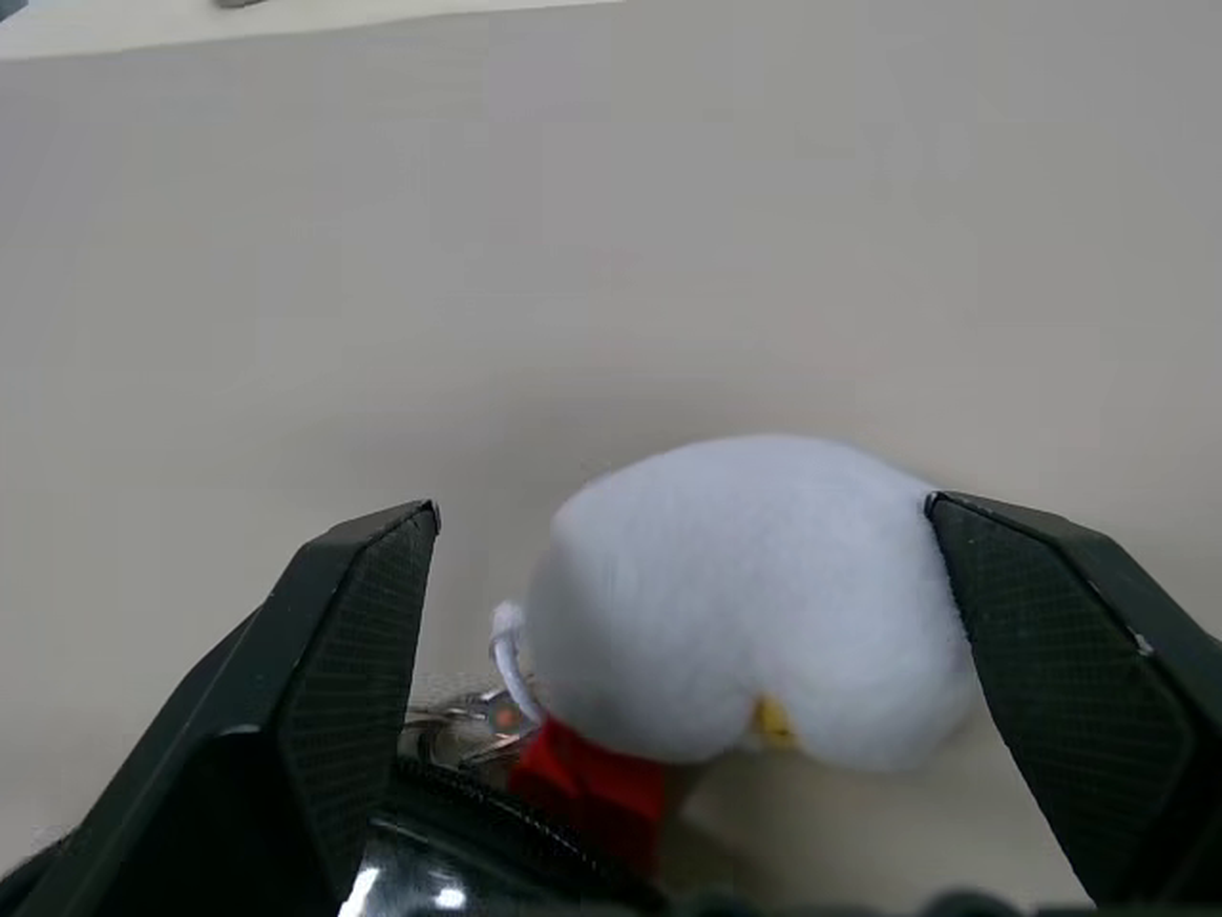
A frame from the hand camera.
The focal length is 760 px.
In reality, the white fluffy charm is 6 centimeters wide.
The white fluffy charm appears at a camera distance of 10 centimeters.
